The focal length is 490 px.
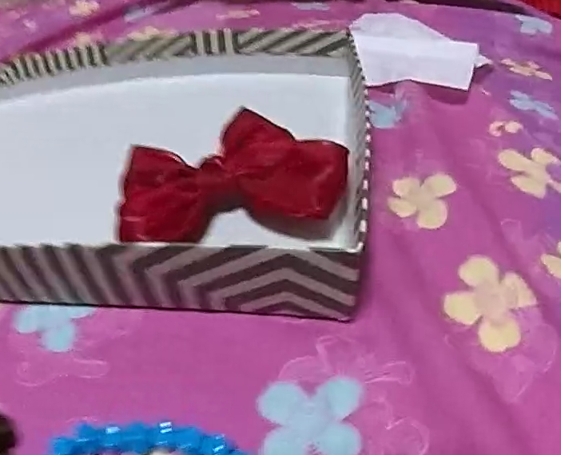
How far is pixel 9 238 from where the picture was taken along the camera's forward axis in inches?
9.01

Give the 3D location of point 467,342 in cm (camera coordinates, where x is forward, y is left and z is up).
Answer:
(17.0, -7.1, -3.9)

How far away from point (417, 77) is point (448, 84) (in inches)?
0.87

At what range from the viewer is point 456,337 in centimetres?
17.2

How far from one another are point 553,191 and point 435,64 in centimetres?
12.6

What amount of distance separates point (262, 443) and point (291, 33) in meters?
0.28

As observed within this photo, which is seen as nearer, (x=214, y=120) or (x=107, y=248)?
(x=107, y=248)

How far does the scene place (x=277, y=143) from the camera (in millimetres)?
225

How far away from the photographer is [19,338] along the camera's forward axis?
181mm

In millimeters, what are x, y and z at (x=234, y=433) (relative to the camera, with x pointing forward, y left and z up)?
(148, 15, -66)

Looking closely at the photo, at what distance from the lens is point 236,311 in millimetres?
185

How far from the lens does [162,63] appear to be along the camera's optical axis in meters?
0.35

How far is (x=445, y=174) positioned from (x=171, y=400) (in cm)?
16.8

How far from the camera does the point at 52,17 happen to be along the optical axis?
1.965 feet

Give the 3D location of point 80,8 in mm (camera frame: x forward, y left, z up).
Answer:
(611, 266, 331)

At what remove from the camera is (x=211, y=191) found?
0.22m

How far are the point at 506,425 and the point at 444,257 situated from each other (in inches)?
3.13

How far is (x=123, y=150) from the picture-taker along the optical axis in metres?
0.28

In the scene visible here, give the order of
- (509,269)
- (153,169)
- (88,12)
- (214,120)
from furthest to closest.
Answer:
(88,12), (214,120), (153,169), (509,269)

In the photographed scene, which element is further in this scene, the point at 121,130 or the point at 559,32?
the point at 559,32

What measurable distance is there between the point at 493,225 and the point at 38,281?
0.20 m

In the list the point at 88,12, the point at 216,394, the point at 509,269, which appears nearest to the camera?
the point at 216,394

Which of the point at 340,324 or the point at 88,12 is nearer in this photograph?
the point at 340,324
